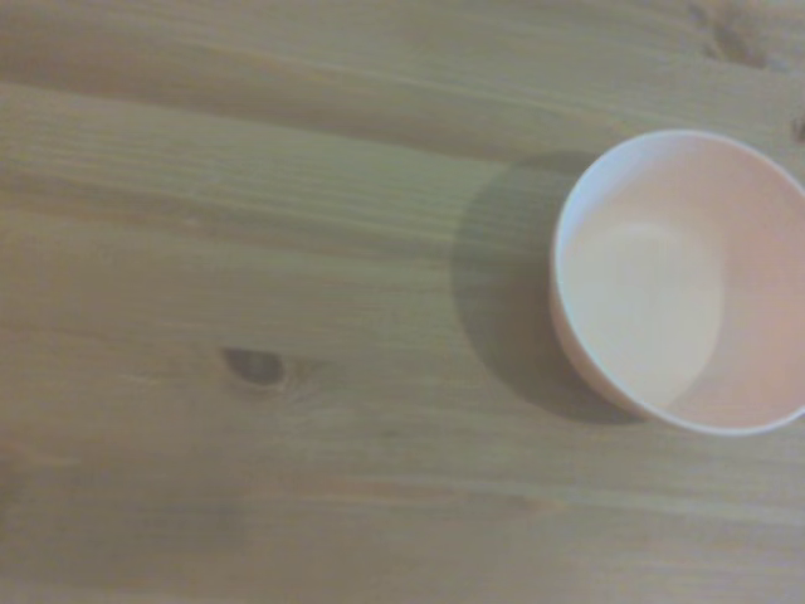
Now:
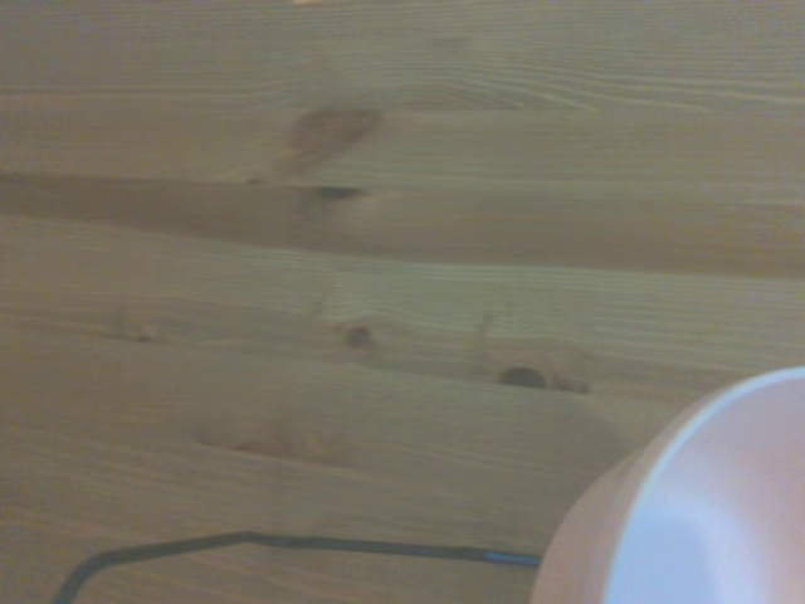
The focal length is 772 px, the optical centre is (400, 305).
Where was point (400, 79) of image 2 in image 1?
out of view
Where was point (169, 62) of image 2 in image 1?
out of view
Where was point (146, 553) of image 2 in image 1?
out of view
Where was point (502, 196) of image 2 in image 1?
out of view
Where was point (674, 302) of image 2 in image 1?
[106, 116]
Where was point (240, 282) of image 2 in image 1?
out of view
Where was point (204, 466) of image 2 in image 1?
out of view
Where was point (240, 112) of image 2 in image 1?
out of view
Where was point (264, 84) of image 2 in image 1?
out of view
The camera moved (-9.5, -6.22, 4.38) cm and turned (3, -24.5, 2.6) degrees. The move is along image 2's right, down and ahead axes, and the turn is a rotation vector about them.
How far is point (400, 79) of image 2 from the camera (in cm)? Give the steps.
Same point in image 1: out of view, so can't triangulate
Estimated depth ~ 41.3 cm
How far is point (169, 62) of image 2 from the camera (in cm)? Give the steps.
Same point in image 1: out of view, so can't triangulate
Estimated depth ~ 46.0 cm
